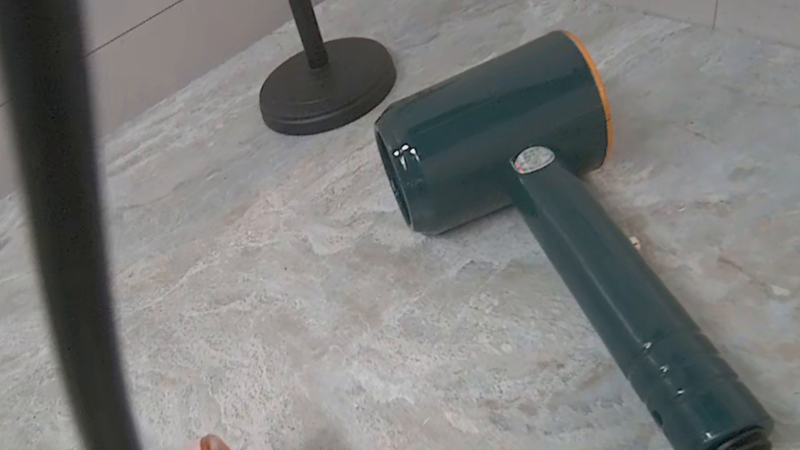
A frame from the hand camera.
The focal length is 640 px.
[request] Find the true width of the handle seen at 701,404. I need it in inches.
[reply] The handle seen at 701,404 has a width of 1.4 in.
